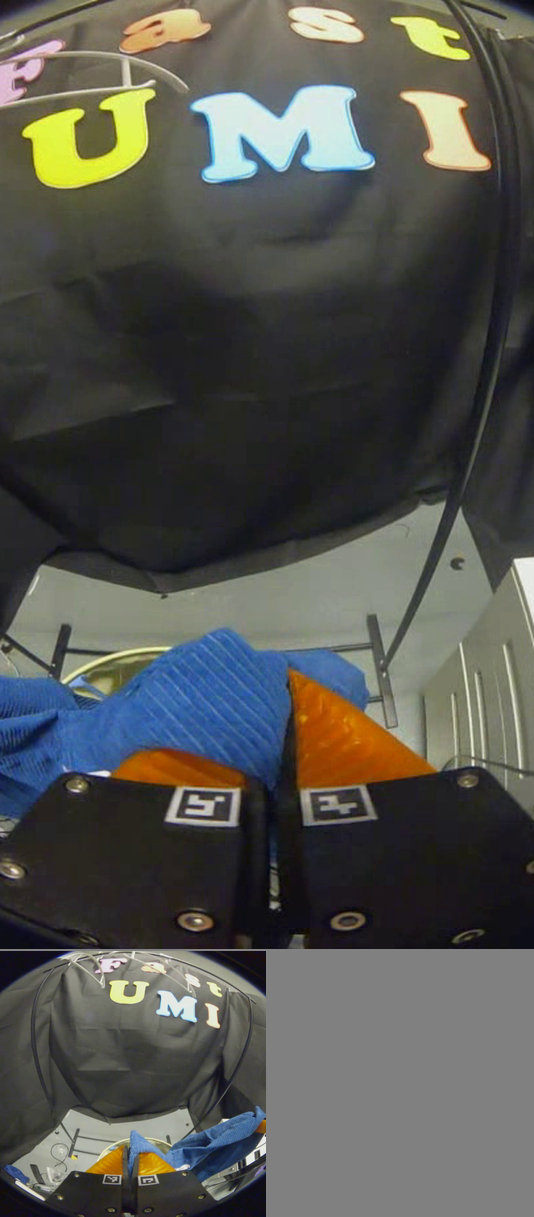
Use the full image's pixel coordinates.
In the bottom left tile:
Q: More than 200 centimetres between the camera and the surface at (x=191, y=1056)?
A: No
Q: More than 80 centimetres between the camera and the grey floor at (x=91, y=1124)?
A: Yes
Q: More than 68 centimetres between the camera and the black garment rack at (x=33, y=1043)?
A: No
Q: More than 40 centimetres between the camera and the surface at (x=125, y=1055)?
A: Yes
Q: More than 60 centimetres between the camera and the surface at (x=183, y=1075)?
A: Yes
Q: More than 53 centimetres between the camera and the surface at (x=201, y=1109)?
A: Yes
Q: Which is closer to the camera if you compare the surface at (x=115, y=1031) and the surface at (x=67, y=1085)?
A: Looking at the surface at (x=115, y=1031) and the surface at (x=67, y=1085), the camera sits closer to the surface at (x=115, y=1031).
